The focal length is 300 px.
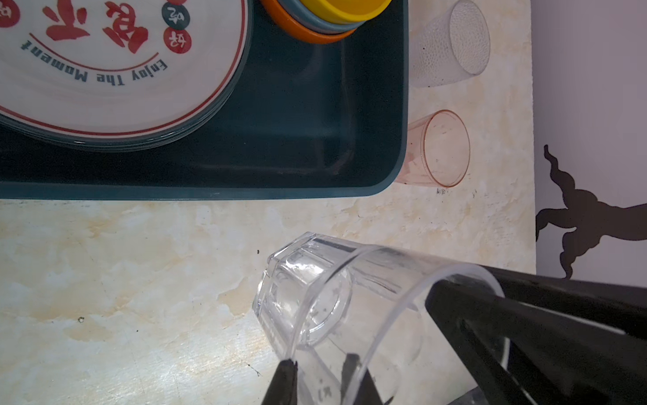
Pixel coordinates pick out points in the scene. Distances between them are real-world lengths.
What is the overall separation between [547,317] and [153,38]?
26.5 centimetres

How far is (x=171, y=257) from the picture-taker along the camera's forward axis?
241 millimetres

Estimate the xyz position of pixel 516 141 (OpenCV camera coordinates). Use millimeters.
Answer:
(332, -98, 519)

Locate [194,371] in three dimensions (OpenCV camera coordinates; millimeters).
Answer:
(-113, 138, 250)

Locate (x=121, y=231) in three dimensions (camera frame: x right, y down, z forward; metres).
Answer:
(-0.156, 0.021, 0.223)

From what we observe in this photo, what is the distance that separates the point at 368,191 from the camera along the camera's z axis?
0.839 feet

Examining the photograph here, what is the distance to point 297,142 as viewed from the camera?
0.297 meters

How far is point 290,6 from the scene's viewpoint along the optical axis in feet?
0.722

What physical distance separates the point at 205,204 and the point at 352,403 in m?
0.218

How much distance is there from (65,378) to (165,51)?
0.232 metres

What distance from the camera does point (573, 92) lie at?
549 millimetres

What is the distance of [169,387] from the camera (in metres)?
0.240

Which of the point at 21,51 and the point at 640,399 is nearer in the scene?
the point at 640,399

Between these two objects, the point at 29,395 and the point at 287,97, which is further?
the point at 287,97

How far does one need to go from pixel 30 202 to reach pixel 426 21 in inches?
17.81

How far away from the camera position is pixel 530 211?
54.8cm

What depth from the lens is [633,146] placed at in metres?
0.494

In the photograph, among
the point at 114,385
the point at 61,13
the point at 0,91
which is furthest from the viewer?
the point at 114,385

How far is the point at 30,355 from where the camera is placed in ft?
0.640

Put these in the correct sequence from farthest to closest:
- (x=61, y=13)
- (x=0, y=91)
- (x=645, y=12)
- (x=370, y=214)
(x=645, y=12)
(x=370, y=214)
(x=61, y=13)
(x=0, y=91)

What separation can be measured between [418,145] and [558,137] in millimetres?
464

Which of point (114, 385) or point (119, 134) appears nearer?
point (119, 134)

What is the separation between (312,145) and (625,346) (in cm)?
25.9
